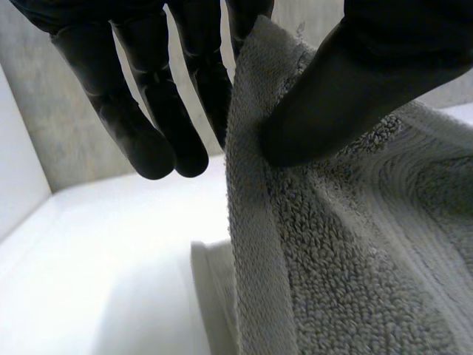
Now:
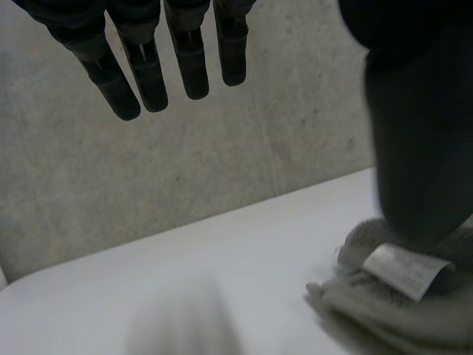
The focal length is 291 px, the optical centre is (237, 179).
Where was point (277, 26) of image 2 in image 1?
out of view
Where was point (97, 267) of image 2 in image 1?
[129, 185]
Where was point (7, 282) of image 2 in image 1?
[51, 191]
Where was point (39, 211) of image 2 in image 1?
[77, 134]
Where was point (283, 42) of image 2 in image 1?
out of view
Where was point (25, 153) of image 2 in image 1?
[65, 79]
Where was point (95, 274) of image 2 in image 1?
[130, 189]
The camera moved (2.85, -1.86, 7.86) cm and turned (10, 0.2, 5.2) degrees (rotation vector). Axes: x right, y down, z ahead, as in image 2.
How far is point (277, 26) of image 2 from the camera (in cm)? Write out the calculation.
Same point in image 1: out of view, so can't triangulate
Estimated depth ≈ 62.7 cm
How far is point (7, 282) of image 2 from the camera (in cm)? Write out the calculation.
Same point in image 1: (51, 191)
Lens distortion: small
Without the rotation = (51, 191) rotated by (-10, -0.2, -5.2) degrees = (49, 260)
Disparity in x = 49 - 7 = 42 px
Pixels from centre = 49 - 237 = -188 px
Depth = (focal length · move right - pixels from centre · move ahead) / disparity = (291 · 2.85 - (-188) · 7.86) / 42 = (829.35 - (-1477.68)) / 42 = 2307.03 / 42 = 54.9 cm
